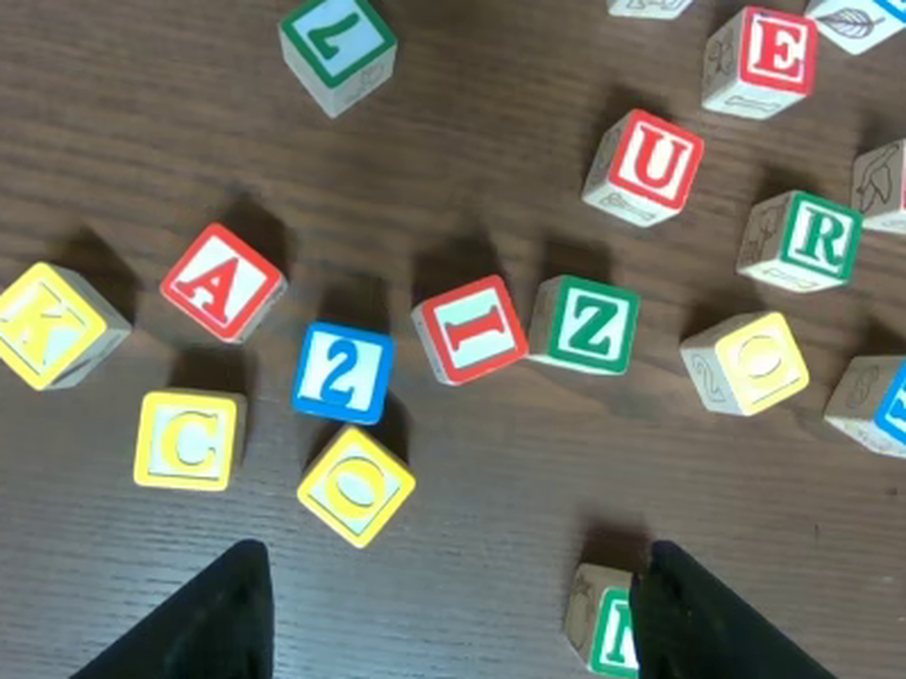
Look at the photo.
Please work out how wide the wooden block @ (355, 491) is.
3.1 cm.

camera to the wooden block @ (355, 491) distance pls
24.4 cm.

